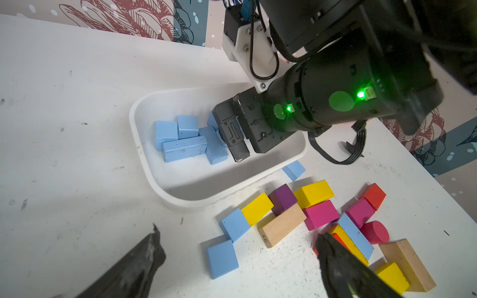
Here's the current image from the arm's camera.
Input: How much do the fingers need to go left or right to get in line with the tray at (206, 178)? Report lengths in millimeters. Count right as positive.
Output: -46
Input: My fingers vs the blue bar at (355, 235): how far apart, left to right? Report lengths in millimeters. Use signs: + is right.
Output: 186
Input: Project the fingertip-to-tray at (206, 178) vector onto the approach axis: how long is it? Report lengths in millimeters.
Output: 142
Input: How far does the hand have to reach forward to get level with the blue bar at (355, 235)? Report lengths in millimeters.
Output: 112
